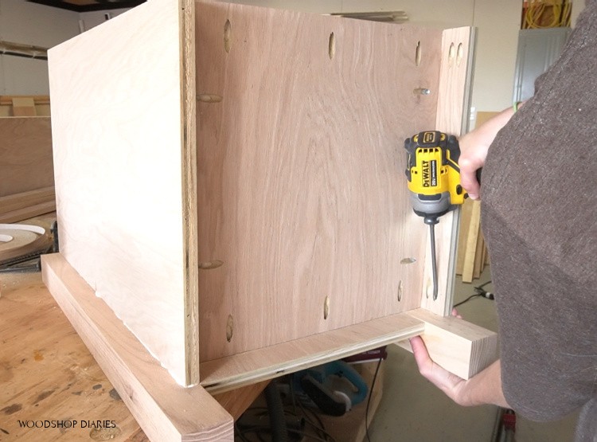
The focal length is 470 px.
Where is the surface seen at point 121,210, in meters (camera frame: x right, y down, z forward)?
(-0.31, -0.02, 0.81)

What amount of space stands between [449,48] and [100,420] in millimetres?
886

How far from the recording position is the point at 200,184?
2.14 feet

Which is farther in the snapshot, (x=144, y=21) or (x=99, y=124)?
(x=99, y=124)

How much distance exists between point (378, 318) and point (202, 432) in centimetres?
46

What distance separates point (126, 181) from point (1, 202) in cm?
126

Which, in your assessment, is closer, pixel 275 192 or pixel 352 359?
pixel 275 192

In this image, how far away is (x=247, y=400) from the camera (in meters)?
0.80

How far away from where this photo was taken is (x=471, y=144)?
747 millimetres

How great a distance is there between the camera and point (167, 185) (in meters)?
0.63

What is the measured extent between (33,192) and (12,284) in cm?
81

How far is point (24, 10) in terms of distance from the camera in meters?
4.98

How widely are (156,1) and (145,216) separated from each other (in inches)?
11.9

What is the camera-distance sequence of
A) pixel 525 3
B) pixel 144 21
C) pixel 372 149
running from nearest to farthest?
pixel 144 21, pixel 372 149, pixel 525 3

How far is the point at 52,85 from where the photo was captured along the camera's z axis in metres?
1.15

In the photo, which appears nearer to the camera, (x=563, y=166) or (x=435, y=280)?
(x=563, y=166)

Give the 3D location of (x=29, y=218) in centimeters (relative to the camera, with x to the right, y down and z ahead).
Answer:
(-102, -1, 178)

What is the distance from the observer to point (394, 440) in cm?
186

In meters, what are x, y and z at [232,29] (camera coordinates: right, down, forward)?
(-0.09, -0.27, 0.65)

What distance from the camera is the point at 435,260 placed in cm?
95

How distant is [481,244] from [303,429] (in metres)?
2.06

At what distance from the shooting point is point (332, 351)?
788 mm

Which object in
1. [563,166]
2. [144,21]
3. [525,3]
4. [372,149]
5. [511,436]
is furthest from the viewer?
[525,3]
